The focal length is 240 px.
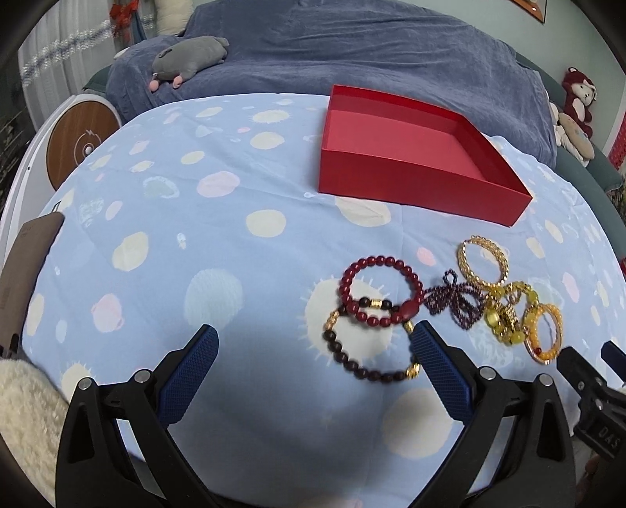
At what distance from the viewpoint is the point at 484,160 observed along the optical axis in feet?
0.889

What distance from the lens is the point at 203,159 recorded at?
261 millimetres

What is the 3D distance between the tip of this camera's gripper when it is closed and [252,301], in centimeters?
5.0

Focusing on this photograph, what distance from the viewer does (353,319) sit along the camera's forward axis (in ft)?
0.506

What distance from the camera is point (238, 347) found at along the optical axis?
13.8 cm

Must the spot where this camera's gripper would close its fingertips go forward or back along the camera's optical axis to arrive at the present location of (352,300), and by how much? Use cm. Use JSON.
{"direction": "forward", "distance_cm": 2.3}

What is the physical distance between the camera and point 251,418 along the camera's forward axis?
113 millimetres

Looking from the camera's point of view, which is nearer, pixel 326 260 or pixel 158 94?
pixel 326 260

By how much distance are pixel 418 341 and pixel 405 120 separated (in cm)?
39.0

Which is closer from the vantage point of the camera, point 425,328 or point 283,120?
point 425,328

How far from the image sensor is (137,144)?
0.303m

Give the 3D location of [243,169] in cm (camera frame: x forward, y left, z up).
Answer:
(24.6, 7.7, 9.3)

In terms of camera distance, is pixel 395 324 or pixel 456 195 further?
pixel 456 195

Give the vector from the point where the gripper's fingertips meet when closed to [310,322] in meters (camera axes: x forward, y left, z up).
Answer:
(0.021, 0.002, -0.010)

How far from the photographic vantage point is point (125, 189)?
0.229 m

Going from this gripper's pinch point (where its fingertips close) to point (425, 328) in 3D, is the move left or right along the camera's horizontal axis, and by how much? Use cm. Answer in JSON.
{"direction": "right", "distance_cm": 5.2}

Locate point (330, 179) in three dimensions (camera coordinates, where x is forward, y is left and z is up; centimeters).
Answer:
(20.9, -1.5, 6.7)

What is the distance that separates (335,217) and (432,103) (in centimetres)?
86.7

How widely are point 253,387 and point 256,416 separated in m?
0.018

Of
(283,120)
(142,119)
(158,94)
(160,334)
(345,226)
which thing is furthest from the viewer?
(158,94)

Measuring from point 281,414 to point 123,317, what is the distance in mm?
138

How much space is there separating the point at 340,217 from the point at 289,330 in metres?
0.106

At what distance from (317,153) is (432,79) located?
108.0cm

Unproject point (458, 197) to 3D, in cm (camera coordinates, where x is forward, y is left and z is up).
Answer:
(20.3, -14.3, 5.6)

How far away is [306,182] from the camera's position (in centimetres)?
23.4

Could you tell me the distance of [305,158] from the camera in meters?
0.262

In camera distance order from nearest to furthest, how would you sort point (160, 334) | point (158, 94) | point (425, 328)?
point (425, 328) → point (160, 334) → point (158, 94)
